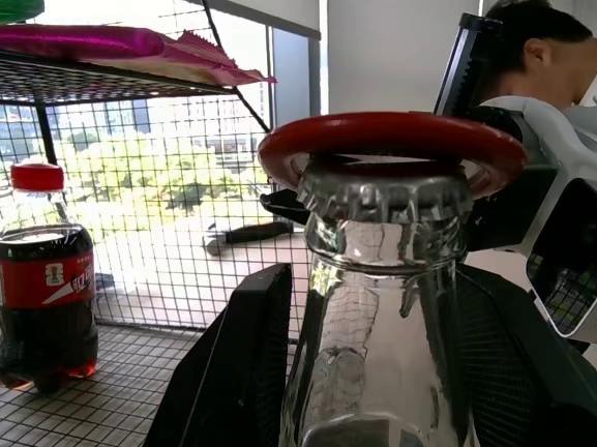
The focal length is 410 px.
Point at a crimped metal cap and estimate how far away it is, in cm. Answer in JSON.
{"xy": [336, 194], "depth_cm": 7.2}
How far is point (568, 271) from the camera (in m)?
0.13
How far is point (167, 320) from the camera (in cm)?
38.5
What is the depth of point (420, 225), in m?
0.07
